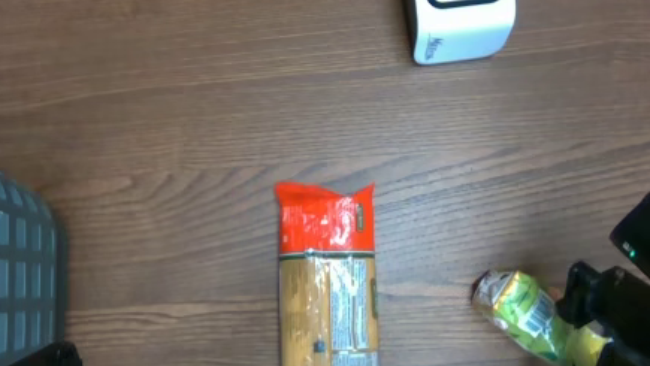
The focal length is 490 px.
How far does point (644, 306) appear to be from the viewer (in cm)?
30.5

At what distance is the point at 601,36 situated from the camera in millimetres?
495

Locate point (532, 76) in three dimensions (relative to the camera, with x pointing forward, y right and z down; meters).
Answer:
(0.486, 0.208, -0.106)

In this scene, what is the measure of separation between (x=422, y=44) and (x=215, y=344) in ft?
1.099

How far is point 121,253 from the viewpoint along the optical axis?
0.455 meters

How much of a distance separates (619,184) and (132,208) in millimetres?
467

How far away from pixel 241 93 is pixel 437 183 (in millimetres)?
212

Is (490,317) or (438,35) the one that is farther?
(438,35)

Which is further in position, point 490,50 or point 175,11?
point 175,11

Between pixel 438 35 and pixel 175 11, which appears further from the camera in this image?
pixel 175 11

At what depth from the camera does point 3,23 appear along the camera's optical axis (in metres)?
0.514

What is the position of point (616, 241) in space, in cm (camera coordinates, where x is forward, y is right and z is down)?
(26.9, 16.4, 3.3)

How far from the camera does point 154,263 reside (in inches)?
17.78

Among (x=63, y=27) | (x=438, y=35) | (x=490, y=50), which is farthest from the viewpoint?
(x=63, y=27)

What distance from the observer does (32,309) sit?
37.2cm

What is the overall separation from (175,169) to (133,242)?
79 mm

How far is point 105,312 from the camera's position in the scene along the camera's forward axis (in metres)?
0.442

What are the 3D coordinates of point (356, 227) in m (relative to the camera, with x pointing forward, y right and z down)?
(0.429, 0.028, 0.040)

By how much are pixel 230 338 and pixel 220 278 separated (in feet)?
0.179

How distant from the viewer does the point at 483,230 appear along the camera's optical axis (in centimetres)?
45.2

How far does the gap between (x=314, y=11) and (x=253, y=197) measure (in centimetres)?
20.6

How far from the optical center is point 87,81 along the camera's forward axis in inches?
19.54

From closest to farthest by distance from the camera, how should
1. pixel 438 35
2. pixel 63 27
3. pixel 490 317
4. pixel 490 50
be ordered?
1. pixel 490 317
2. pixel 438 35
3. pixel 490 50
4. pixel 63 27
